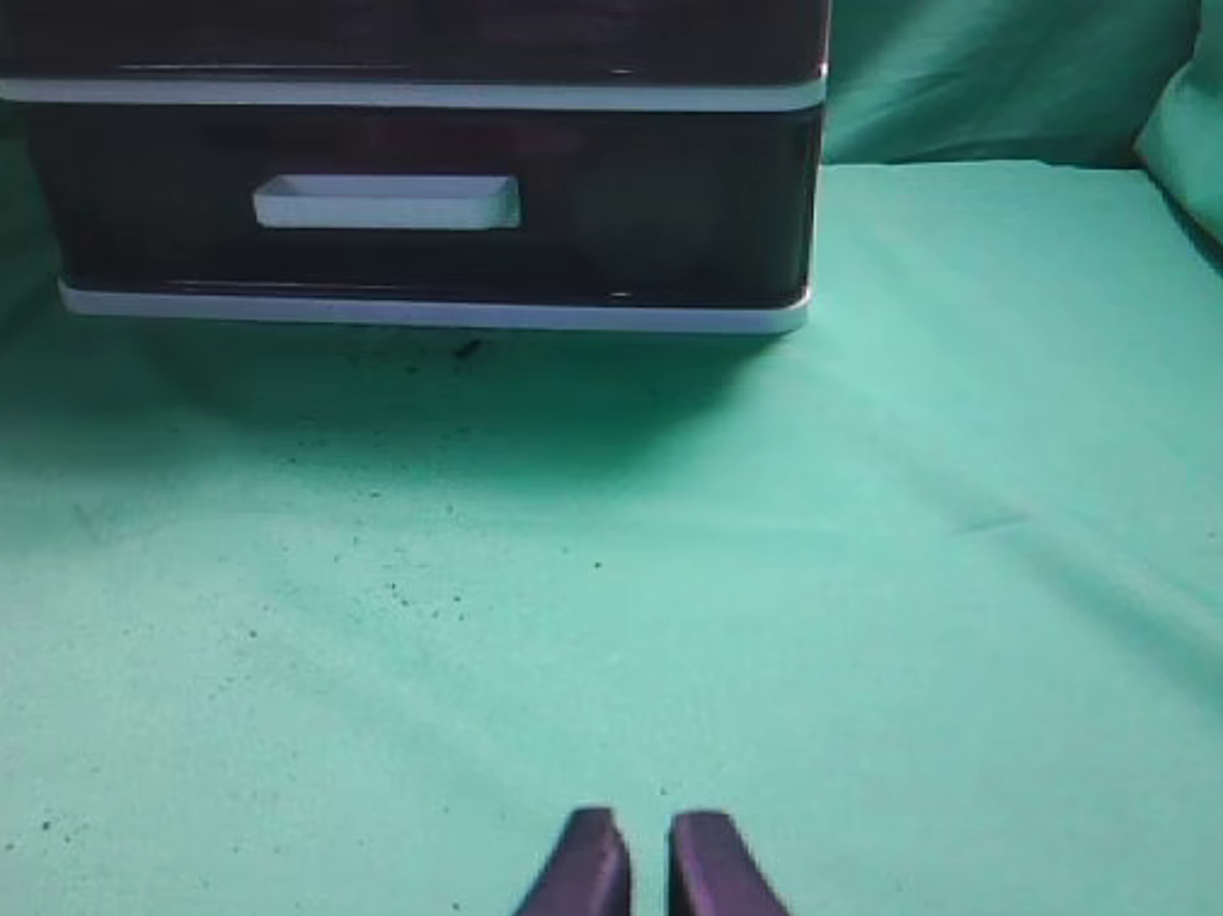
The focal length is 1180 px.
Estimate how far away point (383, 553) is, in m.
0.362
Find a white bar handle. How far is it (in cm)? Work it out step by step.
Position in the image: (383, 204)
Edge pixels: (253, 202), (519, 202)
Apparent span = 519 - 253 = 266 px
True span ≈ 9.8 cm
Depth = focal length × true span / apparent span = 1180 × 9.8 / 266 = 43.5 cm
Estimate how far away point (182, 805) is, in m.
0.283
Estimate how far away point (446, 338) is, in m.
0.482
